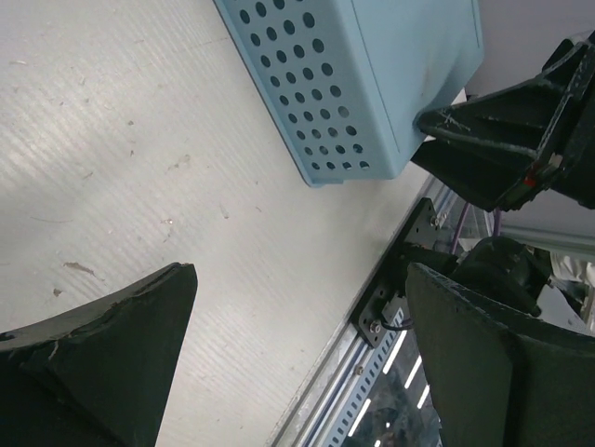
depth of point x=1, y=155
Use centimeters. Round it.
~17 cm.
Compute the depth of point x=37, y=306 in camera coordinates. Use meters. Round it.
~0.19 m.
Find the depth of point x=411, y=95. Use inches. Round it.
~10 in.
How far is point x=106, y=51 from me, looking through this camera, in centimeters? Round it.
~19 cm.
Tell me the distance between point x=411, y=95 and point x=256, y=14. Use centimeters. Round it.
~12 cm.
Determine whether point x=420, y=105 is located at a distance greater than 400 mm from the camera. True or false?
False.
